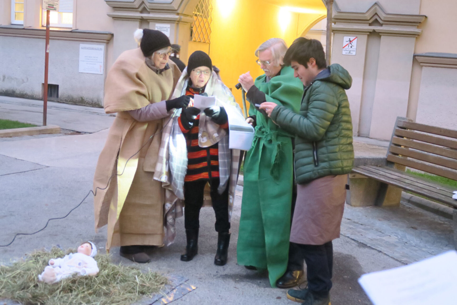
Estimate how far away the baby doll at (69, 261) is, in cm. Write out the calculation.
Edge pixels: (38, 276), (97, 265)
Physical span ~ 38.2 cm
Span in pixels = sqrt((97 - 38)**2 + (276 - 265)**2) = 60 px
Focal length ~ 480 px
Depth = focal length * physical span / span in pixels = 480 * 38.2 / 60 = 305.6 cm
